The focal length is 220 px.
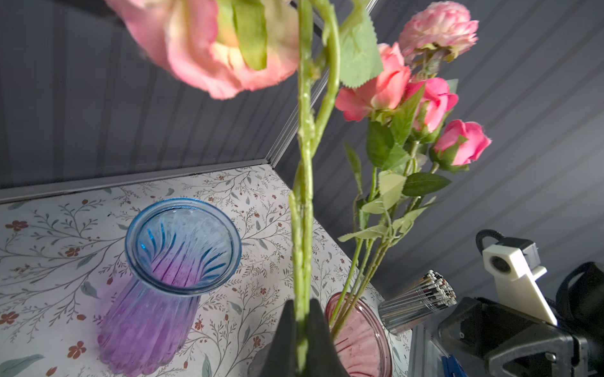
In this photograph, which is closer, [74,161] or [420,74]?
[420,74]

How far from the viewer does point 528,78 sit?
19.21 inches

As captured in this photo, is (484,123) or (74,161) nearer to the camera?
(74,161)

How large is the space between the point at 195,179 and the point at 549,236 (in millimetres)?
879

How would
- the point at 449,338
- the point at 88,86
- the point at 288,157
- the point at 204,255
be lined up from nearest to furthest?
the point at 204,255 → the point at 449,338 → the point at 88,86 → the point at 288,157

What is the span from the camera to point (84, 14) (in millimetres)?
274

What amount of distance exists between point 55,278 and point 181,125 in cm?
32.7

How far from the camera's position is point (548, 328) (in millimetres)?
222

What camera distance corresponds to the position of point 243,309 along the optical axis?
16.28 inches

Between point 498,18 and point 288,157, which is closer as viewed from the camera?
point 498,18

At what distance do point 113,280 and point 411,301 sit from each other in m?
0.635

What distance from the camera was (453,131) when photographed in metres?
0.269

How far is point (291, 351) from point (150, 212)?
0.197 metres

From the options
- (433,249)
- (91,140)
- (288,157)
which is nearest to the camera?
(91,140)

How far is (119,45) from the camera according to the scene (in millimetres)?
319

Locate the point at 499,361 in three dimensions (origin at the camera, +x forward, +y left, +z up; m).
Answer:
(0.209, -0.191, -0.156)

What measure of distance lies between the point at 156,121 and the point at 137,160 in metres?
0.101

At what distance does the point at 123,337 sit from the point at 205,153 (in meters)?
0.463

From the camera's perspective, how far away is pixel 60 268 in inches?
11.99

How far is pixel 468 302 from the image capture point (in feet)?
0.930

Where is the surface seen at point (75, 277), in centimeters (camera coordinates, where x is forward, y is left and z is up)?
(30.7, 32.5, -12.0)

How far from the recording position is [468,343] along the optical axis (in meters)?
0.271

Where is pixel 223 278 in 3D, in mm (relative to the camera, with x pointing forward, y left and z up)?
(204, 74, -80)
